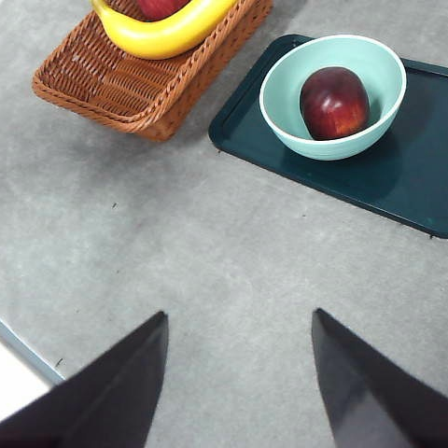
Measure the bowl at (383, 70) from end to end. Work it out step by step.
Physical size ≈ 11.9 cm
Edges: (279, 138), (391, 49)
Size in pixels = √((391 - 279)² + (138 - 49)²) = 143 px
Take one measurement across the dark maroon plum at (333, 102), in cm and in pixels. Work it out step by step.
Physical size ≈ 5.4 cm
Edges: (302, 110), (366, 94)
Size in pixels = √((366 - 302)² + (110 - 94)²) = 66 px
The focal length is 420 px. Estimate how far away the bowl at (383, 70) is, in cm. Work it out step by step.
Distance = focal length · physical size / size in pixels = 420 · 11.9 / 143 = 35.0 cm
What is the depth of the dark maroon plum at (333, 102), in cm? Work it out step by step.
Distance = focal length · physical size / size in pixels = 420 · 5.4 / 66 = 34.4 cm
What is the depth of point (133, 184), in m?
0.443
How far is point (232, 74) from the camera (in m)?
0.480
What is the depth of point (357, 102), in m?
0.348
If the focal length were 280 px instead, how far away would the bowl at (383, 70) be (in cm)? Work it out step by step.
Distance = focal length · physical size / size in pixels = 280 · 11.9 / 143 = 23.3 cm
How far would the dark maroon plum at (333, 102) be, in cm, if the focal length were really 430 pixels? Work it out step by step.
Distance = focal length · physical size / size in pixels = 430 · 5.4 / 66 = 35.2 cm
